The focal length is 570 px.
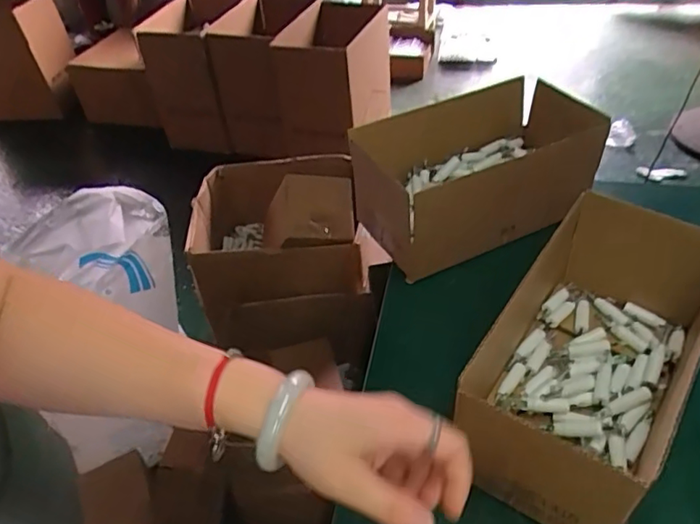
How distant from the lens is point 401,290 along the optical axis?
28.18 inches

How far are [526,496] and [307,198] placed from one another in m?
0.826

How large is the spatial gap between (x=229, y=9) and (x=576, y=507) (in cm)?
256.9

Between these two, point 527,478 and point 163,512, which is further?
point 163,512

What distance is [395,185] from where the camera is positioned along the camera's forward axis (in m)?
0.613

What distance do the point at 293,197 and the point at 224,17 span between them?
1748 mm

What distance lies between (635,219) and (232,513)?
1012 mm

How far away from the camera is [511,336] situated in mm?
550

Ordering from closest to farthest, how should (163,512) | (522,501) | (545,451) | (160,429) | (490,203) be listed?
(545,451)
(522,501)
(490,203)
(163,512)
(160,429)

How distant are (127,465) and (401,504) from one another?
120.2 centimetres

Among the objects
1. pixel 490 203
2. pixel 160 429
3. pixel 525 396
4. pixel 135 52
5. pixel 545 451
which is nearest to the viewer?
pixel 545 451

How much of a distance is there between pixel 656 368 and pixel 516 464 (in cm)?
21.5

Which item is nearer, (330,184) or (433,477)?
(433,477)

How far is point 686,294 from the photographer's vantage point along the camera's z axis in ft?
1.965

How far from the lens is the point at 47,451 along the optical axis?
4.433 ft

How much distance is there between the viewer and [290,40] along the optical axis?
2.244m

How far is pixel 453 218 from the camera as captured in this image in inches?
26.29

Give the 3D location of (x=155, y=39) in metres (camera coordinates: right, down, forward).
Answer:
(-0.766, -0.877, 2.260)

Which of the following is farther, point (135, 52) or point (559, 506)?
point (135, 52)

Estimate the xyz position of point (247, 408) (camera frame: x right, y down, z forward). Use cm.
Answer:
(-6.0, 8.5, 33.3)

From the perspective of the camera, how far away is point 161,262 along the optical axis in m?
1.283

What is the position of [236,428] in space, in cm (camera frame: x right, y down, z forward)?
(-6.7, 9.8, 33.9)

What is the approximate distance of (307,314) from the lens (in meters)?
1.287
